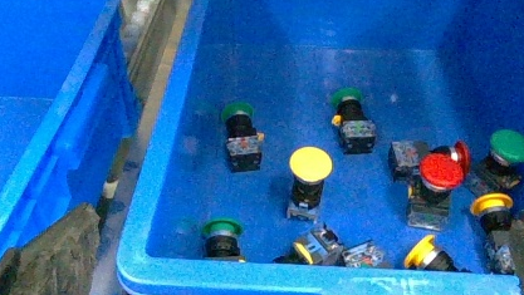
the red button at pixel column 441, row 168 lateral side	Right.
TCP to the red button at pixel column 441, row 168 along tool axis	294 millimeters.
